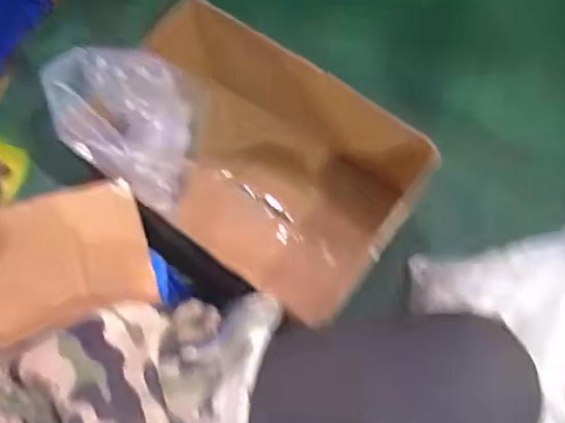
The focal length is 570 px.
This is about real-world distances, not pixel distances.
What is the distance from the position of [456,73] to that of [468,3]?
0.16m

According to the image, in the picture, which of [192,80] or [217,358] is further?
[192,80]

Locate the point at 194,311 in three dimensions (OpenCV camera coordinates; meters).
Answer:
(-0.070, 0.081, 0.465)

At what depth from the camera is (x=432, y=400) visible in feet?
1.27

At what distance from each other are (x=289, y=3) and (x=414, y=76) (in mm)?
319

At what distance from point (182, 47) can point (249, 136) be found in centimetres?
18.7

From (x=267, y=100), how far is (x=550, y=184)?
0.79 metres

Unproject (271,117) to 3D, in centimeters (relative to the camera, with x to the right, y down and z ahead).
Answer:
(-1.6, -15.4, 95.1)

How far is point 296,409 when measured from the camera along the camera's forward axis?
40.4 centimetres

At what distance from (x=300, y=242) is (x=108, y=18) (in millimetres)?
663

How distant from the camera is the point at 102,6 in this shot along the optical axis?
120.6 cm

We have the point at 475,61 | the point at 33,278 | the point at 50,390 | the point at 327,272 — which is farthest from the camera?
the point at 475,61

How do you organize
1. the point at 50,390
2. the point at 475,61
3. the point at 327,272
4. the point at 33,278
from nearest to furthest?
1. the point at 50,390
2. the point at 33,278
3. the point at 327,272
4. the point at 475,61

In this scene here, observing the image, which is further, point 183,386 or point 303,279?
point 303,279

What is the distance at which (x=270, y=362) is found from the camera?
41.1cm

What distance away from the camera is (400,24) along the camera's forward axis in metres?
1.22

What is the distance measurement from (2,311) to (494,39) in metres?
1.09

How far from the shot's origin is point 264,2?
122.4 centimetres

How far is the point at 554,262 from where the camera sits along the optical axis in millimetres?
585

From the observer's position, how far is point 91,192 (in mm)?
599

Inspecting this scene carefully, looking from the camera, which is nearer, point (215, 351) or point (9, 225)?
point (215, 351)

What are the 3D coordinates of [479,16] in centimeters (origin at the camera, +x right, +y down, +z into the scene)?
(42.2, -41.6, 120.5)

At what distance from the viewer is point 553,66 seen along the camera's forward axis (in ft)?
3.98
